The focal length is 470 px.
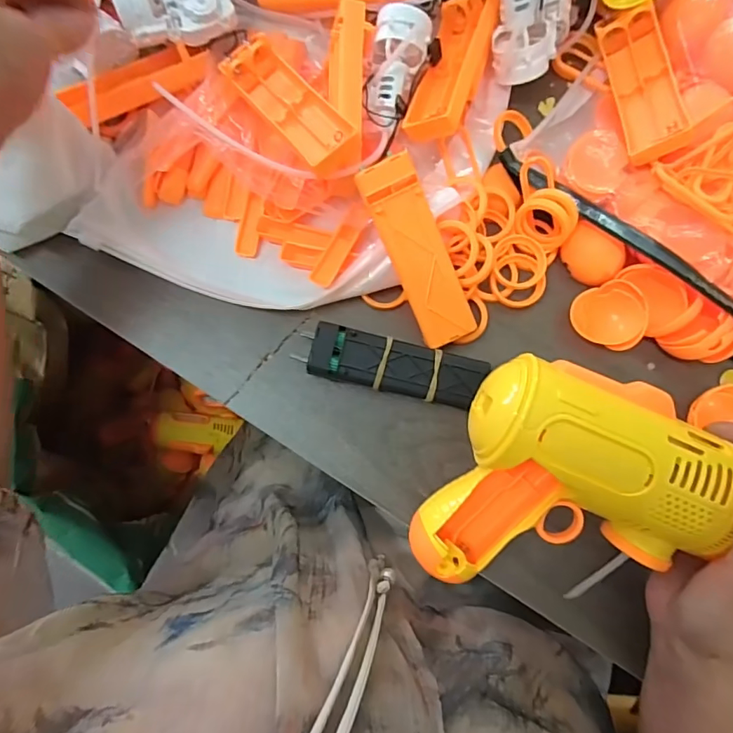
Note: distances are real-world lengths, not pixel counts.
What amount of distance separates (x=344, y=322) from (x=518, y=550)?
0.18 m

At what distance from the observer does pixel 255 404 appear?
305mm

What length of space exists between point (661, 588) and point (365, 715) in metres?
0.18

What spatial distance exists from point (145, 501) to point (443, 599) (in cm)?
58.7

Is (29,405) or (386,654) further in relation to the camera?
(29,405)

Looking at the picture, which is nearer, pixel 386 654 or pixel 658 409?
pixel 386 654

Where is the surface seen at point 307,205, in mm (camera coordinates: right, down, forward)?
(-38, -103, 310)

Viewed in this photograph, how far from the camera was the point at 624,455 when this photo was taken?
205 millimetres

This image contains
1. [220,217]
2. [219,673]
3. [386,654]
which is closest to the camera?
[219,673]

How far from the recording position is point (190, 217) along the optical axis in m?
0.32

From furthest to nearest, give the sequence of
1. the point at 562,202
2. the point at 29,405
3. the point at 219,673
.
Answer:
the point at 29,405, the point at 562,202, the point at 219,673

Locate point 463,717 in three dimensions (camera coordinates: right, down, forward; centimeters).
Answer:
(4.0, 14.2, 18.6)

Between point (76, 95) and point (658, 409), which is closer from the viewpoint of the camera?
point (658, 409)

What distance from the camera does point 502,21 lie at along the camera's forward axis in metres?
0.31

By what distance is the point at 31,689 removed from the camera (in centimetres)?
16.4

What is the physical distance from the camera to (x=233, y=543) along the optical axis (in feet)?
1.07

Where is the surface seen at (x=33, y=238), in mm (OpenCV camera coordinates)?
(-209, -80, 306)

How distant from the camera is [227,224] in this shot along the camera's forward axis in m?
0.32

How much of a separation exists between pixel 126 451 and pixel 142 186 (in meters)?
0.53

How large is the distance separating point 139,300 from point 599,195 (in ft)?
0.96

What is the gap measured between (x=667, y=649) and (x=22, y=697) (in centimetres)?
28.5

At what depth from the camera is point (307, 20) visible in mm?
340

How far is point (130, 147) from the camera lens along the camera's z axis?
31.8 cm
